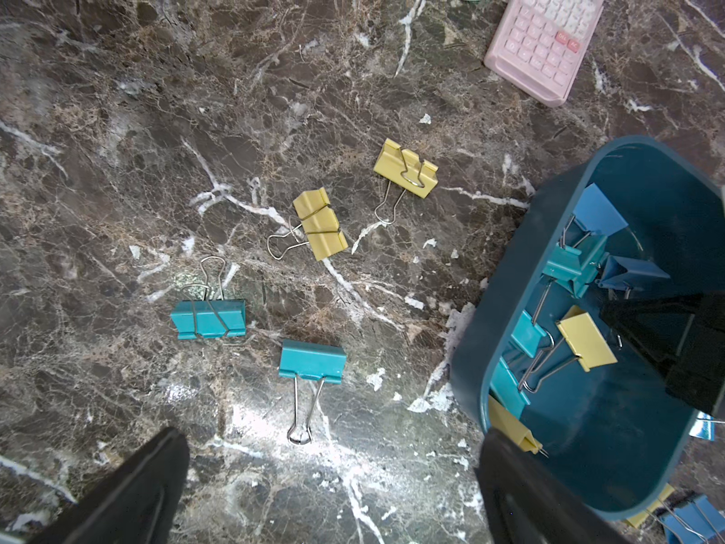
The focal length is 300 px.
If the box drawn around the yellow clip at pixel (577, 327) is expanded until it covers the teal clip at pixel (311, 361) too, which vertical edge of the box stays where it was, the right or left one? right
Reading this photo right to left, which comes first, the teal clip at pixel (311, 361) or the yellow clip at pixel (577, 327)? the yellow clip
